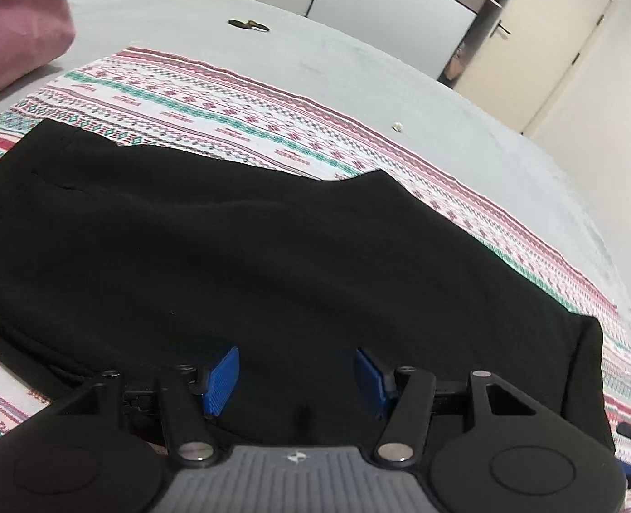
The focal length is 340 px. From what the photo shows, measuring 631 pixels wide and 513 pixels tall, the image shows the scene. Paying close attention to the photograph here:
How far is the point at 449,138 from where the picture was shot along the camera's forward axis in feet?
1.99

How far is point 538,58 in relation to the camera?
5.468 feet

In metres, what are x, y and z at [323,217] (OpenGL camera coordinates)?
(0.007, 0.031, -0.268)

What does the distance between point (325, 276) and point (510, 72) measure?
2.47m

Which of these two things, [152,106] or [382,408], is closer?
[382,408]

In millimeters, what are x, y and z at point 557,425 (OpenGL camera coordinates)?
(58, -38, -56)

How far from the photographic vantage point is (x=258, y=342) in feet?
0.60

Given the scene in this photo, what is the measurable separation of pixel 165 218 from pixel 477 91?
242.0 cm

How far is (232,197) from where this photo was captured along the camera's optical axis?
247mm

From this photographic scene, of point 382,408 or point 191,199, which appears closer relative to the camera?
point 382,408

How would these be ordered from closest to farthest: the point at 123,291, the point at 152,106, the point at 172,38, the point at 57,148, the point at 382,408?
1. the point at 382,408
2. the point at 123,291
3. the point at 57,148
4. the point at 152,106
5. the point at 172,38

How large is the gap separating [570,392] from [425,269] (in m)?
0.23

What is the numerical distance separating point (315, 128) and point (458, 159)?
0.30 meters

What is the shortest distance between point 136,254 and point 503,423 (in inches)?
7.93

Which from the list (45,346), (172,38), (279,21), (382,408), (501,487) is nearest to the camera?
(501,487)

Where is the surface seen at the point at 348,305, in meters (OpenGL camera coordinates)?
(0.022, -0.032, -0.218)

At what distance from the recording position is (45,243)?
161 mm

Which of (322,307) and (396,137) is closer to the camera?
(322,307)

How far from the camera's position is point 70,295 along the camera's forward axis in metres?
0.15

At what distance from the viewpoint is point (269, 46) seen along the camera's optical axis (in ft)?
1.89

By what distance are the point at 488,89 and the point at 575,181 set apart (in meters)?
0.86

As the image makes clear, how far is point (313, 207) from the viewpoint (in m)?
0.27

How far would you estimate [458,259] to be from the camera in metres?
0.30
